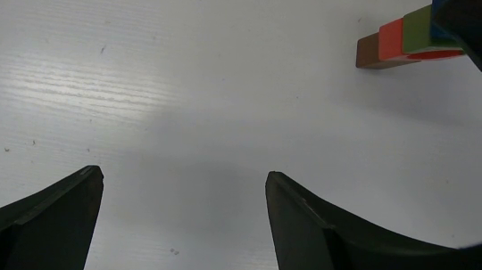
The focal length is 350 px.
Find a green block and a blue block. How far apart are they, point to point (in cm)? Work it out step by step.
Green block: pixel (417, 40), depth ≈ 26.0 cm
Blue block: pixel (435, 33), depth ≈ 24.4 cm
Difference across the image ≈ 0.2 cm
Depth difference = 26.0 - 24.4 = 1.6 cm
Straight-line distance = sqrt(difference across the image^2 + depth difference^2) = sqrt(0.2^2 + 1.6^2) = 1.6 cm
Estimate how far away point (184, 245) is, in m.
0.355
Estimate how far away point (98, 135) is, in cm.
34.0
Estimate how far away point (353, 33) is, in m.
0.362
